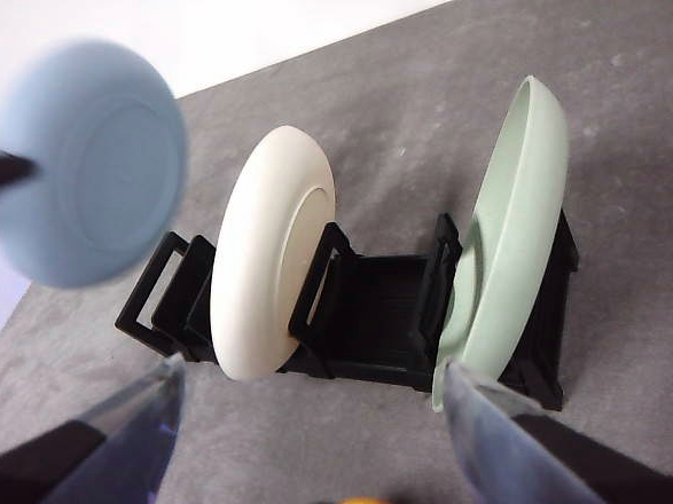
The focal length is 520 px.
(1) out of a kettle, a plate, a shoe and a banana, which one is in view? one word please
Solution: plate
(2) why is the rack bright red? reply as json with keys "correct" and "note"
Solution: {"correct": false, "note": "the rack is black, not red"}
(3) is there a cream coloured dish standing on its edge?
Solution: yes, there is
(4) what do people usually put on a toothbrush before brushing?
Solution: toothpaste
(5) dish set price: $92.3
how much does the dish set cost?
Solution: $92.3
(6) Which side of the fingers is the rack @ (364, 321) on, and how far over, in centimetres? Positive means left.
Solution: -4.3
